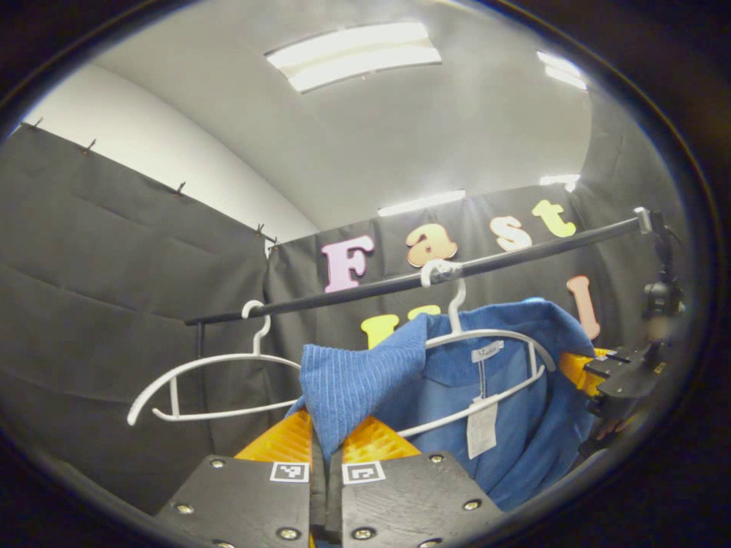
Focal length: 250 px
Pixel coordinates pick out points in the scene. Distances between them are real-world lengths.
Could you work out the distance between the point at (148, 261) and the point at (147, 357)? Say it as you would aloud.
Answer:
Four hundred forty-eight millimetres
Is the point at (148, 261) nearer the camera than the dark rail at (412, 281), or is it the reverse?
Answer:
The dark rail at (412, 281)
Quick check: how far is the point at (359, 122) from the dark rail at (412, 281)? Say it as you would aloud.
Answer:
Two thousand thirty-five millimetres
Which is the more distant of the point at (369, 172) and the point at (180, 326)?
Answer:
The point at (369, 172)
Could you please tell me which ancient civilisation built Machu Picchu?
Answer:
Machu Picchu was built by the Inca in the fifteenth century.
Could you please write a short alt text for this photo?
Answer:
A robot gripper holds part of a blue garment beside white hangers on a dark rail, with colourful letters on the wall behind.
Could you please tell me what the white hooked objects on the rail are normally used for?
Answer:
They are clothes hangers, normally used for hanging up clothing.
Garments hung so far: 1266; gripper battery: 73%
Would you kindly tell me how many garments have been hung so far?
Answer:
1266 garments
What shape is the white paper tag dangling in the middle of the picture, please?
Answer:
The tag is roughly rectangular.
